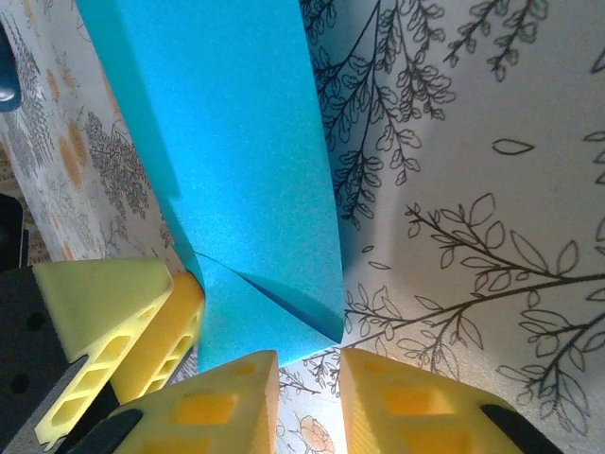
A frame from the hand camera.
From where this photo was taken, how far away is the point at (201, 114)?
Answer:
~10.1 centimetres
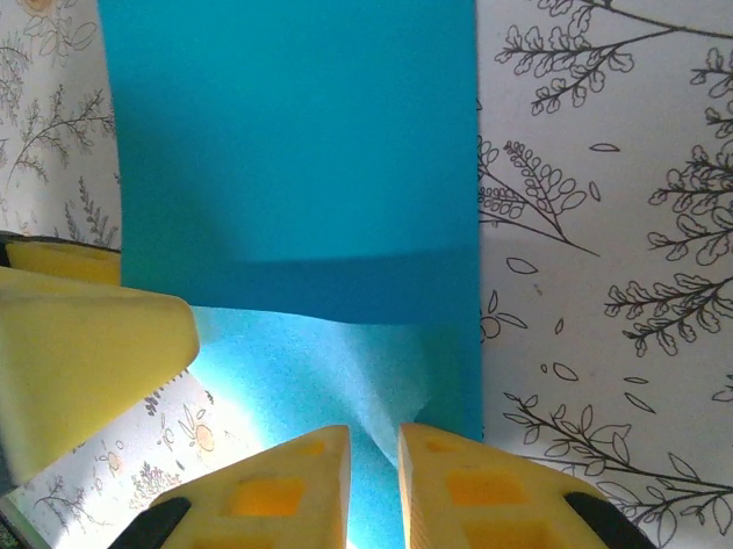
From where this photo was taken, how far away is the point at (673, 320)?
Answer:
~8.1 centimetres
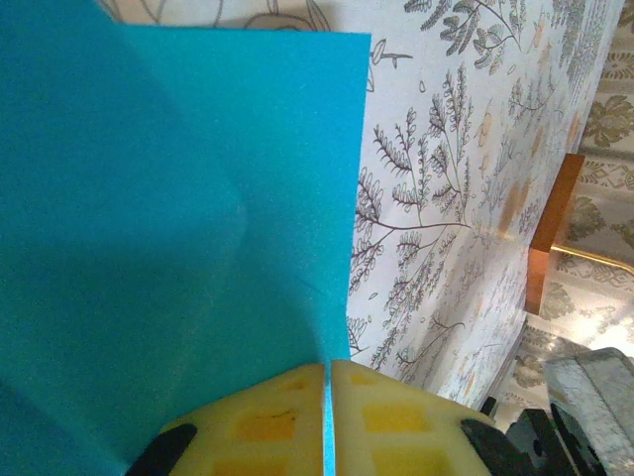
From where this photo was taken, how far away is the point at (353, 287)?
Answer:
~10.5 centimetres
